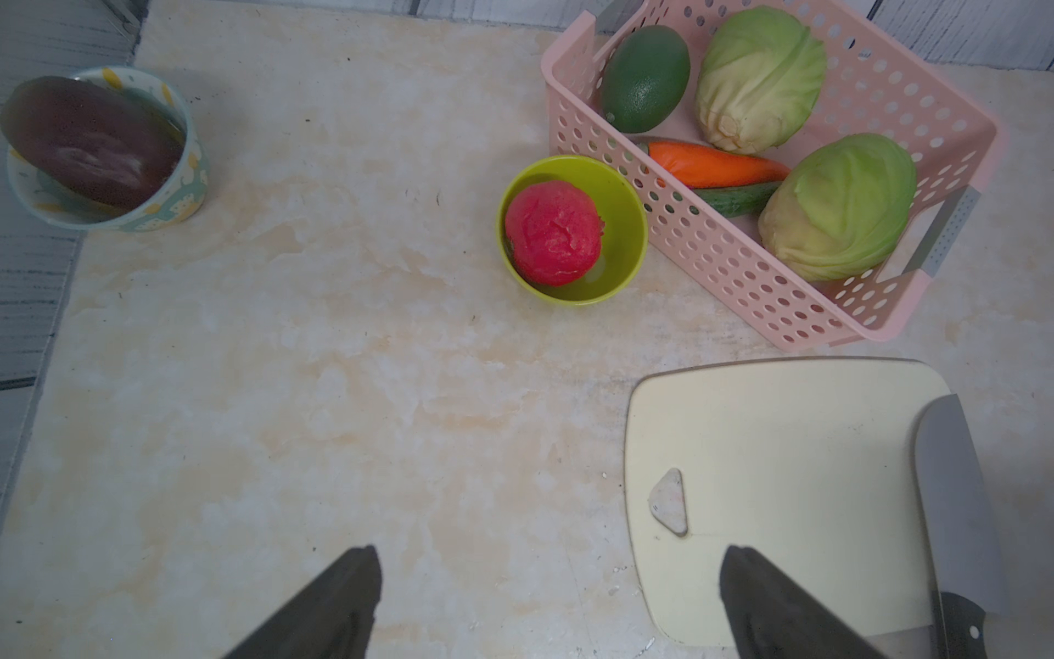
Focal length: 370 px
[request] Which side of the cucumber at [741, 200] would you tap to send it away from the middle of the picture, left or right?
[reply] Left
[request] Picture this frame reflected across its vertical center line. On which side of the dark purple veg, left or right, does the orange carrot land?
[reply] Left
[request] Suppose the image is cut down the middle and the two halves trade places. Would the dark purple veg then sit in the right-hand half?
[reply] Yes
[request] If the cucumber and the red tomato-like ball swapped places, which one would move leftward in the picture, the cucumber or the red tomato-like ball?
[reply] The cucumber
[request] If a printed copy of the photo were rotated by 180 degrees twice, where would the orange carrot be, right or left?
[reply] Right
